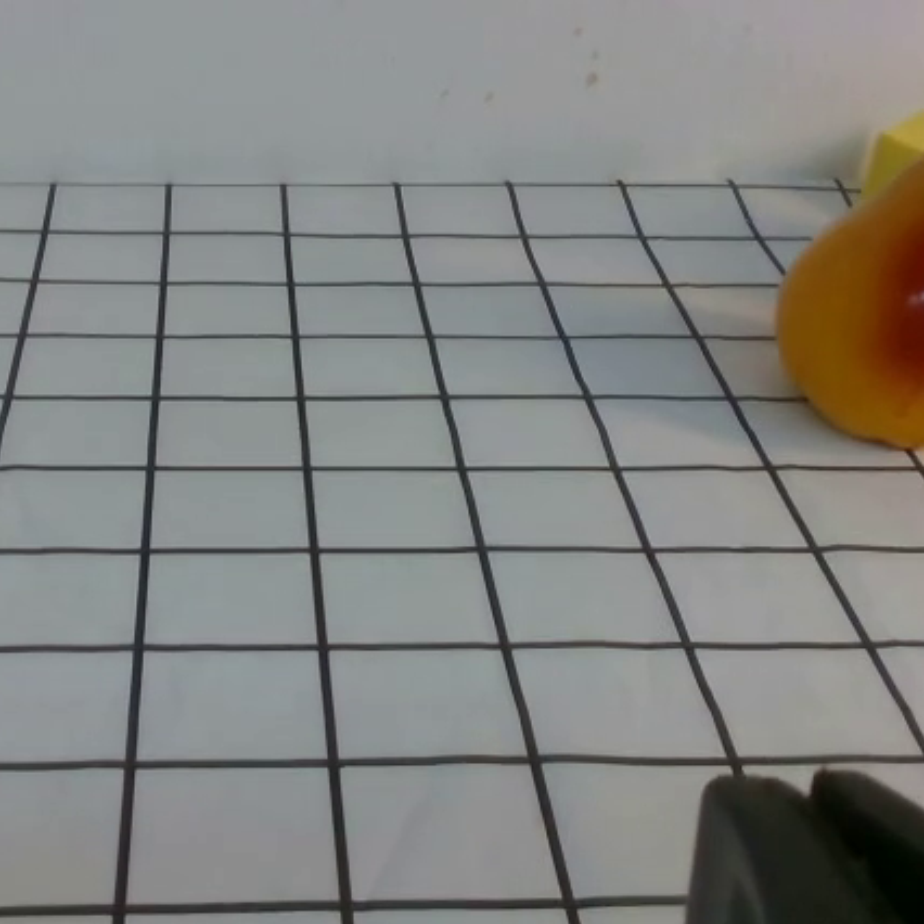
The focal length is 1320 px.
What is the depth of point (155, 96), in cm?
54.9
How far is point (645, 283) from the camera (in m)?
0.53
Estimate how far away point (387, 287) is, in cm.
51.5
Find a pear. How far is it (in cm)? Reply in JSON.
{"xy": [883, 298], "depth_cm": 40.5}
